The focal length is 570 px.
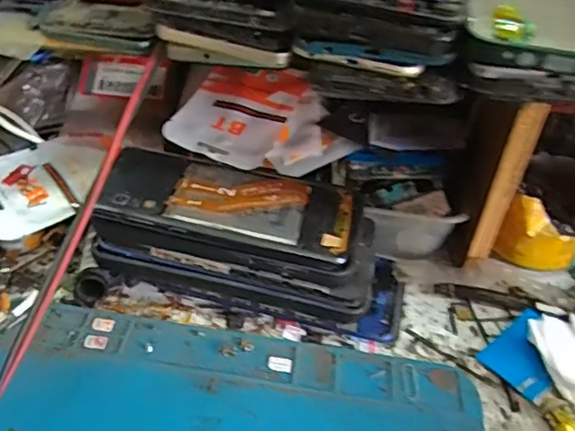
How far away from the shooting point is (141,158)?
1.213ft

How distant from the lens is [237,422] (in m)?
0.30

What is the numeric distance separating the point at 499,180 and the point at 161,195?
0.20 meters

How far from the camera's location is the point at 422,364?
0.34 m

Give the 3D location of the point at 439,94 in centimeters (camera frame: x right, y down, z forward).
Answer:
(7.3, -5.8, 28.8)

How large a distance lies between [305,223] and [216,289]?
3.01 inches

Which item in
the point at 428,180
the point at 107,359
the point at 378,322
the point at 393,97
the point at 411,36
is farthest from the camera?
the point at 428,180

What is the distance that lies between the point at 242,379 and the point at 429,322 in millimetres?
128

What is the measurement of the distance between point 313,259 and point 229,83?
7.09 inches

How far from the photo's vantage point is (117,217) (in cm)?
32.5

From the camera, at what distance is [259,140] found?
39.5 cm

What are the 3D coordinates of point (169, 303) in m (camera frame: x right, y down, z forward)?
(-0.077, 0.057, 0.364)

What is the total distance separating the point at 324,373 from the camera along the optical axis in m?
0.33

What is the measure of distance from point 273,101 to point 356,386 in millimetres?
209

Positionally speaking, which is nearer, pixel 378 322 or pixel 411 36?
pixel 411 36

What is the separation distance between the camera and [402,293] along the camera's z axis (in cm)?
38.5

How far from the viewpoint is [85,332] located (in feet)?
1.10

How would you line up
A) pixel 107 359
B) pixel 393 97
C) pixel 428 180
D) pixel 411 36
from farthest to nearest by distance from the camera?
1. pixel 428 180
2. pixel 107 359
3. pixel 393 97
4. pixel 411 36

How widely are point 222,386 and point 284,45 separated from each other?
7.43 inches

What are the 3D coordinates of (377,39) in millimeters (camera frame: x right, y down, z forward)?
(39, -78, 260)

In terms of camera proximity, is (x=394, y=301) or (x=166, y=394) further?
(x=394, y=301)

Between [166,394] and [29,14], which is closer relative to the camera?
[166,394]

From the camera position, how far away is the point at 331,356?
1.109 ft
